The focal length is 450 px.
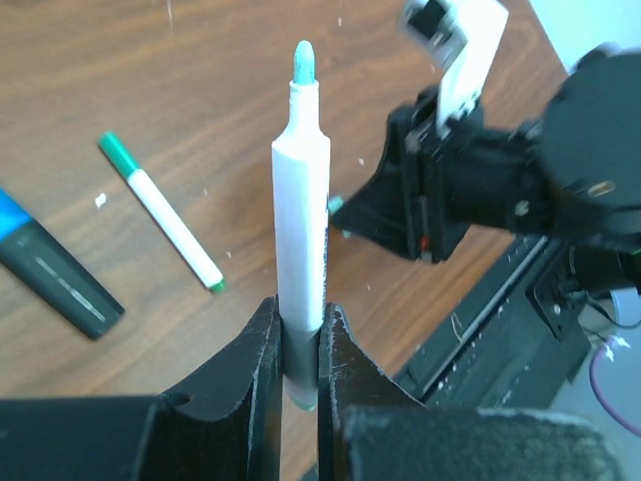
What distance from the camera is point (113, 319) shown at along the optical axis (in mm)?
256

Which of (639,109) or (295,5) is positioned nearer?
(639,109)

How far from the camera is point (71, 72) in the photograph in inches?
11.14

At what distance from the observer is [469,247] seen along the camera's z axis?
444 mm

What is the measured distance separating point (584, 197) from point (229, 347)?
0.457 ft

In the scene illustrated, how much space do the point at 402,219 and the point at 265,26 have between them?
20.9 centimetres

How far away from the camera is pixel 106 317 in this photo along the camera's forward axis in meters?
0.25

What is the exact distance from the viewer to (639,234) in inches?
7.97

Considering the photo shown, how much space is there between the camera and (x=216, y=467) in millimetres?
51

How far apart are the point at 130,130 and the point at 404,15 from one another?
188 mm

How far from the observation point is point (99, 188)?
0.28 meters

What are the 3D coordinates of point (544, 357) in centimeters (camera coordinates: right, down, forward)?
(23.5, 12.2, 45.9)

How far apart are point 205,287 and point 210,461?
0.848ft

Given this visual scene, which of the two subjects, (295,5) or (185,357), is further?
(295,5)

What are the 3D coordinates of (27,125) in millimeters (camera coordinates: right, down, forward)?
(-174, -68, 264)

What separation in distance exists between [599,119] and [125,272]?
0.850ft

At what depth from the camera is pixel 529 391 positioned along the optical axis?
1.428 feet

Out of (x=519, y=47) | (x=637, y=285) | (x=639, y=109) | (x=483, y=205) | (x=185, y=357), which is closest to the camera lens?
(x=639, y=109)

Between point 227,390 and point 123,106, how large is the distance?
0.27 m

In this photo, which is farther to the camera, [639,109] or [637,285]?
[637,285]

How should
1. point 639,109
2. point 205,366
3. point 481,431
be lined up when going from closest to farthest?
1. point 481,431
2. point 205,366
3. point 639,109

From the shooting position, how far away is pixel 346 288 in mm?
356

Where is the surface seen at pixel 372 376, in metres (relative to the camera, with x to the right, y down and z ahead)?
(0.011, 0.027, 0.089)
